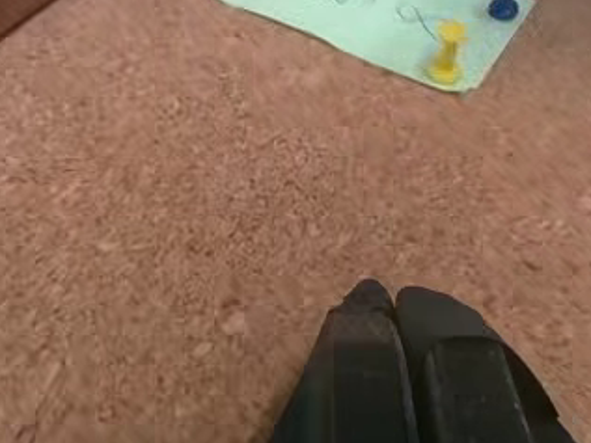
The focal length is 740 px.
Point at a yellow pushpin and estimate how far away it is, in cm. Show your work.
Position in the image: (442, 69)
Edges: (441, 82), (457, 22)
Apparent size = √((457 − 441)² + (82 − 22)²) = 62 px
Physical size ≈ 1.3 cm
Distance from the camera = focal length × physical size / apparent size = 740 × 1.3 / 62 = 15.5 cm
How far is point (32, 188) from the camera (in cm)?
13.0
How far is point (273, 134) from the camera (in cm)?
14.7
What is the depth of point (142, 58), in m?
0.16
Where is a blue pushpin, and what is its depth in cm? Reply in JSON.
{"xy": [502, 8], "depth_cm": 18.3}
